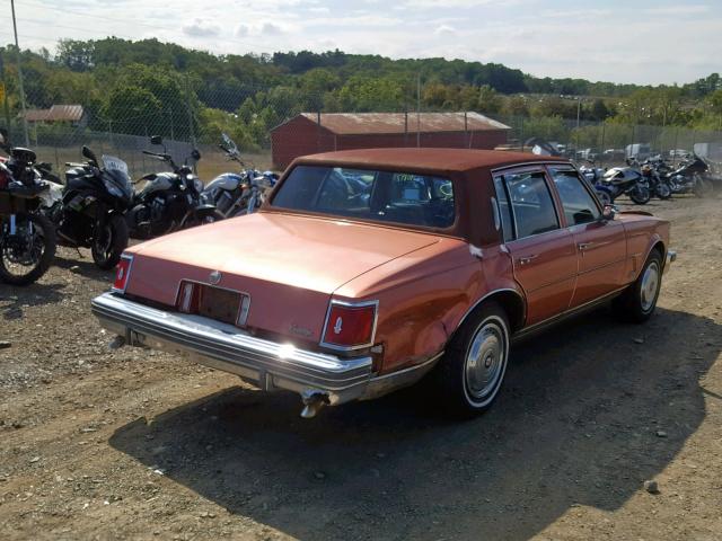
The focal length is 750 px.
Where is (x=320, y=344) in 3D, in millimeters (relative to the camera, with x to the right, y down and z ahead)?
(-191, 352, 3559)

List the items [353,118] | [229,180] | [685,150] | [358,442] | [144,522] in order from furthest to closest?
[685,150]
[353,118]
[229,180]
[358,442]
[144,522]

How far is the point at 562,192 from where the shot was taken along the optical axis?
5562mm

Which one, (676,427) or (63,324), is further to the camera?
(63,324)

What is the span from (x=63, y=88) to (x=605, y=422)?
39.1ft

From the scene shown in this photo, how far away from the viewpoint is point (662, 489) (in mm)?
3807

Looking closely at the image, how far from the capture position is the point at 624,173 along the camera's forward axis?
1867 centimetres

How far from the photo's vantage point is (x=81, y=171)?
8172 millimetres

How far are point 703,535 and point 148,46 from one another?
71.0ft

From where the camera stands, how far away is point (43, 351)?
5.45 m

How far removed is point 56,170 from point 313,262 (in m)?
10.5

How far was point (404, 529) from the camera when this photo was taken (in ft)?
11.0

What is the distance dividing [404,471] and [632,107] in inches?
2240

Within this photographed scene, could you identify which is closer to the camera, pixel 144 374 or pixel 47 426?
pixel 47 426

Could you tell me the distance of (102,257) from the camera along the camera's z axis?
8.07m

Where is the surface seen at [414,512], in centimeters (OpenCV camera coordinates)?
(25, 113, 350)

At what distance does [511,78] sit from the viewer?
77250 millimetres

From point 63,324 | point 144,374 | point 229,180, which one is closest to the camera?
point 144,374

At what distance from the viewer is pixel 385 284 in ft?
12.1

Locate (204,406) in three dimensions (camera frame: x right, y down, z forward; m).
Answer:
(-0.96, 0.84, 4.61)

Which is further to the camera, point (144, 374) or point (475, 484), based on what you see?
point (144, 374)

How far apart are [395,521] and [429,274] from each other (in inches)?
49.9

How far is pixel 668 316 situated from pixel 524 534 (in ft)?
14.3
